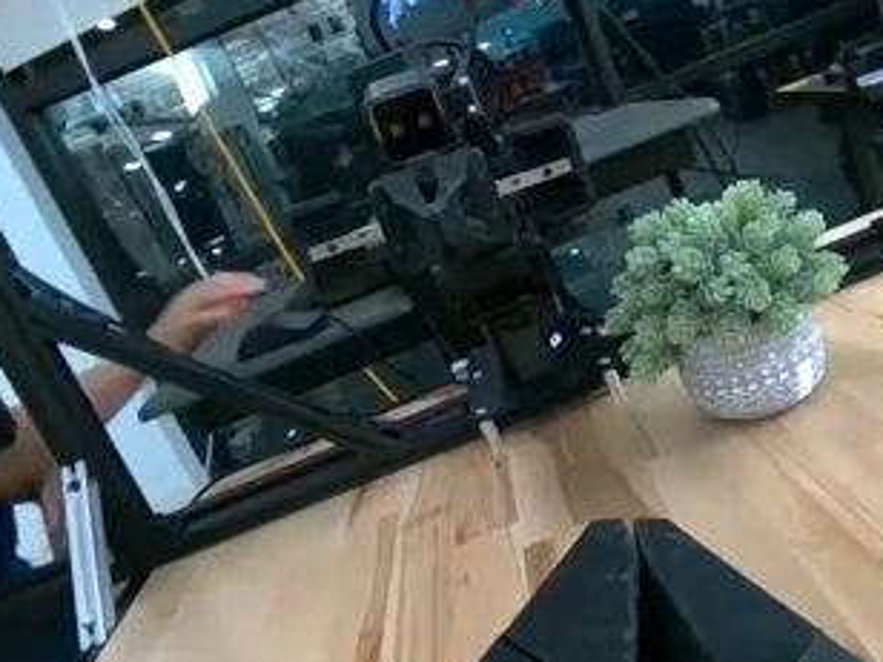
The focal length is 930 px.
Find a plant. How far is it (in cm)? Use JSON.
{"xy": [723, 276], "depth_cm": 54.2}
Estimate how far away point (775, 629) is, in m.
0.075
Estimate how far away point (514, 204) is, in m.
0.591
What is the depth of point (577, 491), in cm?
60.0
